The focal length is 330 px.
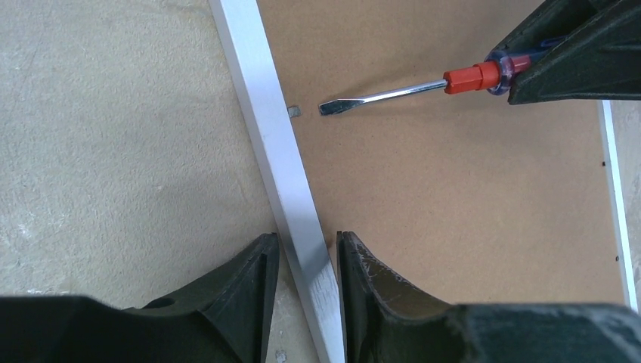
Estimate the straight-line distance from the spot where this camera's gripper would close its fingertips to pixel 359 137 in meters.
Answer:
0.06

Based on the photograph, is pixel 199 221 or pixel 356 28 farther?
pixel 356 28

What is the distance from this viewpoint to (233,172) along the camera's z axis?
0.14 meters

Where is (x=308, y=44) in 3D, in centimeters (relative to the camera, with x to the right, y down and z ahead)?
(-0.8, -6.7, 15.4)

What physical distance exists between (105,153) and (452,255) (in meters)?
0.19

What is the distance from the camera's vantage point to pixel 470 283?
21.1cm

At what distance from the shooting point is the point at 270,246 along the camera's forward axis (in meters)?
0.13

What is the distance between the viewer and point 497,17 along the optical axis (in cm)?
23.1

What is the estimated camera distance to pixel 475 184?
21.4 centimetres

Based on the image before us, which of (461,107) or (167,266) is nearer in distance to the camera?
(167,266)

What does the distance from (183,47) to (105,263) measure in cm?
9.1

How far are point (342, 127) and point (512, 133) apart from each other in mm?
148

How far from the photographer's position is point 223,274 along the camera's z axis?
0.09m

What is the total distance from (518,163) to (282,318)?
0.20 metres

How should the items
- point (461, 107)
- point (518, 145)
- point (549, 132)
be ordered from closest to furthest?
1. point (461, 107)
2. point (518, 145)
3. point (549, 132)

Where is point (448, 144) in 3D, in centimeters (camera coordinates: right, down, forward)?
(7.7, -2.5, 20.2)

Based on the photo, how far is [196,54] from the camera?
0.14 meters

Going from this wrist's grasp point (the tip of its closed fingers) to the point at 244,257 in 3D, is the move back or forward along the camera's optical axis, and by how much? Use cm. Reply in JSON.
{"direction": "back", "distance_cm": 3.9}

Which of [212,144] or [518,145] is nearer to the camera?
[212,144]

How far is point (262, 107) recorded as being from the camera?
0.14 metres

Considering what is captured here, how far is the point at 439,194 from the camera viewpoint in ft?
0.65

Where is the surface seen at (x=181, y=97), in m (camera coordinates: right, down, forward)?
(-0.059, -0.036, 0.133)

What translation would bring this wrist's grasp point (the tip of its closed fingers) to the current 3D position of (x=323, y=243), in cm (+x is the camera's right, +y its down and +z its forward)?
(0.7, 0.3, 0.8)

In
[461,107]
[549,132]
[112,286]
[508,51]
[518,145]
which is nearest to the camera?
[112,286]

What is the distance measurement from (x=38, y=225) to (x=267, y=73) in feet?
0.33

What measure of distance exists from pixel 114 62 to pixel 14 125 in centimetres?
3.8

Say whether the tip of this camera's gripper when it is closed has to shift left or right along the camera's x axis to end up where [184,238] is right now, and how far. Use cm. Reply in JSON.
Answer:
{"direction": "left", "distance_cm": 5.1}
